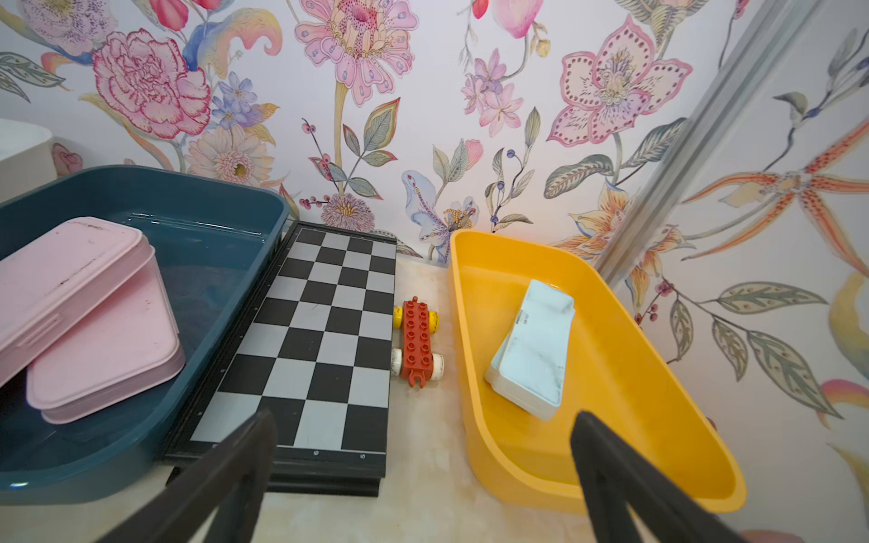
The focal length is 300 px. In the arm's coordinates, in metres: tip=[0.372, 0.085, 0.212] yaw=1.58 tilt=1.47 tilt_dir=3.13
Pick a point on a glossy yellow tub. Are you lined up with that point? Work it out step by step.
Glossy yellow tub: pixel (635, 376)
Where the gripper would land if lowered vertically: below the image
Offset right in the image ~ 0.304 m
Offset up in the image ~ 0.195 m
Image right, in the arm's axes = (cos(yaw), sin(yaw)) = (cos(1.58), sin(1.58)) = (-0.009, 1.000)
Image up, in the arm's axes = (-sin(yaw), cos(yaw)) = (-1.000, -0.009)
Move = offset right * image right + offset up * image up = 0.304 * (-0.009, 1.000) + 0.195 * (-1.000, -0.009) = (-0.198, 0.302) m
New position = tip + move = (0.372, 0.085) + (-0.198, 0.302) = (0.174, 0.387) m
Length of the move = sqrt((-0.198)**2 + 0.302**2) = 0.361 m
Lined up (within 0.02 m)? 0.361 >= 0.02, so no
